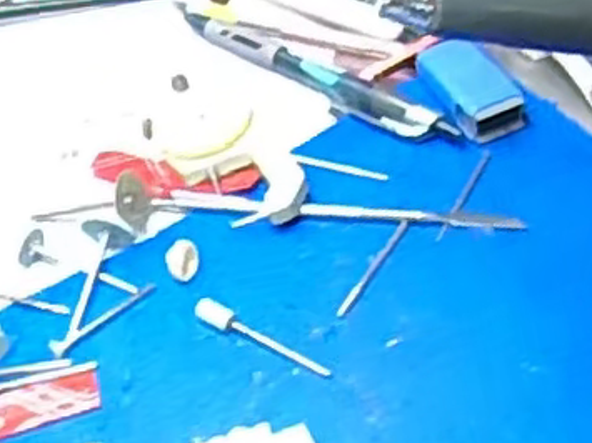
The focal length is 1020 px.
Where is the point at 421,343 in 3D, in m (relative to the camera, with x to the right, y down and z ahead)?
(0.039, 0.038, 0.318)

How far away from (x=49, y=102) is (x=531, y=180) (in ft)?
0.657

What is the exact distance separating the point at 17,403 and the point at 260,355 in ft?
0.255

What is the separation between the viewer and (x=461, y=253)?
338 millimetres

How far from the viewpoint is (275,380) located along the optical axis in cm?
31.8

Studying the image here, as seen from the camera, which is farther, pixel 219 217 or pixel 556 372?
pixel 219 217

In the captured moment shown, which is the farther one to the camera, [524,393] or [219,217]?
[219,217]

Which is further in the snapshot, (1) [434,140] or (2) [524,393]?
(1) [434,140]

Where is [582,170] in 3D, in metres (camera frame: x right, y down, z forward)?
(0.099, -0.018, 0.354)

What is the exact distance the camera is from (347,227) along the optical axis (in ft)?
1.160

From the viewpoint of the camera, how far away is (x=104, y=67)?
0.431 metres

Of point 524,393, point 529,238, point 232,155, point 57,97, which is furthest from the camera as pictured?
point 57,97

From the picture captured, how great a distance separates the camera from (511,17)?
263 millimetres

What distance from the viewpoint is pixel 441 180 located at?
36.0cm

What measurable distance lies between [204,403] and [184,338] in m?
0.025

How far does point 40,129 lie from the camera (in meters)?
0.412

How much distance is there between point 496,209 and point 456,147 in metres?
0.032

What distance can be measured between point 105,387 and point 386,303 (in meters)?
0.093

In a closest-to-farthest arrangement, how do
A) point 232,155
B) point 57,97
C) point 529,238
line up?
point 529,238
point 232,155
point 57,97

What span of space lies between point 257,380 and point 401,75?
146mm

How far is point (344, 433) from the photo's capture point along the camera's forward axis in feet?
0.992

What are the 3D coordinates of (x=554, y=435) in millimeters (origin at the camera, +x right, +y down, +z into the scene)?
(74, 61, 294)

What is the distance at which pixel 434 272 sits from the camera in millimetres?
335
